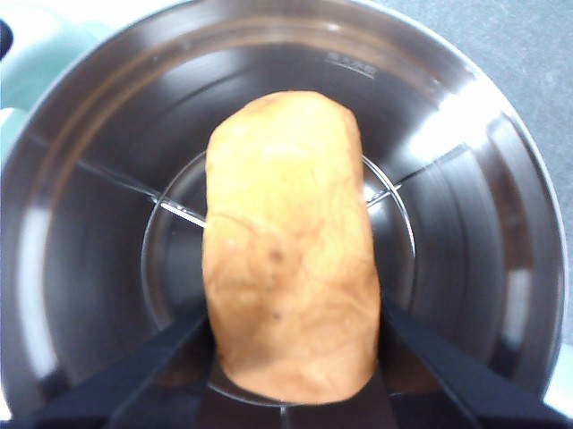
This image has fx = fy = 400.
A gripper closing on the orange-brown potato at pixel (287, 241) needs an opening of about 4.3 centimetres.
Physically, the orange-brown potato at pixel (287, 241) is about 8.0 centimetres in length.
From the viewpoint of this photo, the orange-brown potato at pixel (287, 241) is 9.5 centimetres away.
